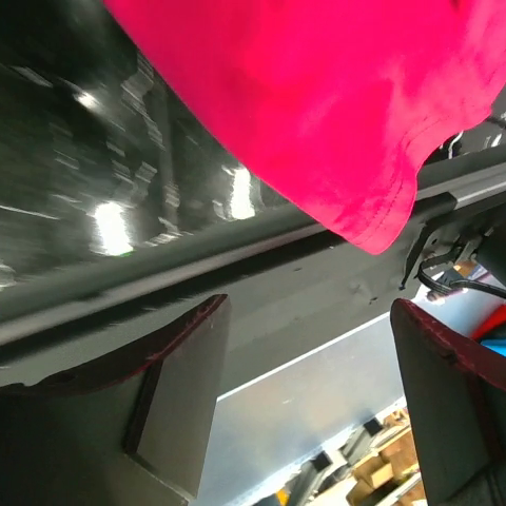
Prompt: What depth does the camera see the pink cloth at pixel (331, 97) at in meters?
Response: 0.152 metres.

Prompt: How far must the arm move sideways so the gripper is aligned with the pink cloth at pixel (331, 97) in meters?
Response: 0.007 metres right.

